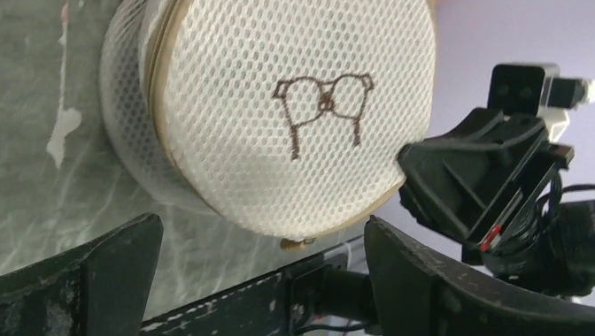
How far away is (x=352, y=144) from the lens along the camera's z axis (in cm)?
20.6

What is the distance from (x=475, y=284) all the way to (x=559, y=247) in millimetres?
274

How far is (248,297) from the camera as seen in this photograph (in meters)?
0.365

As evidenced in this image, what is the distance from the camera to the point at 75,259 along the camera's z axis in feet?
0.301

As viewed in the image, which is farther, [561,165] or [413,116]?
[561,165]

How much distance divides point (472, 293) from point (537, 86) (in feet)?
0.920

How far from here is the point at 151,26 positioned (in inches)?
5.69

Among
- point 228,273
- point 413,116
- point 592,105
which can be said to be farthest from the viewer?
point 592,105

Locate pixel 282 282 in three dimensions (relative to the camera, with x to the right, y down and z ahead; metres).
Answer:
(-0.018, 0.129, 0.427)

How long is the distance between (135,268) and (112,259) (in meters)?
0.019

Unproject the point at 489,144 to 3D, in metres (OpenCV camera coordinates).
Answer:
(0.124, -0.015, 0.253)

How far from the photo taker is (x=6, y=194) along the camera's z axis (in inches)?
6.81

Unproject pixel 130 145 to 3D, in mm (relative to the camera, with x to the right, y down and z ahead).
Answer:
(-96, -13, 214)

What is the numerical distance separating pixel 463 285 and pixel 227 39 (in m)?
0.124

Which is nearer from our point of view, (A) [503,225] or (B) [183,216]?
(A) [503,225]

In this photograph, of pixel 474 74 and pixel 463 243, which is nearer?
pixel 463 243

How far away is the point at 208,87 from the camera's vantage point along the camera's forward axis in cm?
15.6

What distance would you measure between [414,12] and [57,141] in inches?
7.81

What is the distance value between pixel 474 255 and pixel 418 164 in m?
0.136

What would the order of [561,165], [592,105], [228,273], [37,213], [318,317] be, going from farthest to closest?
1. [592,105]
2. [318,317]
3. [228,273]
4. [561,165]
5. [37,213]

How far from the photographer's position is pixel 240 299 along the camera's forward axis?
353 mm

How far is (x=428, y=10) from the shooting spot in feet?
0.673

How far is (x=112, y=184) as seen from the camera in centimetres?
22.6
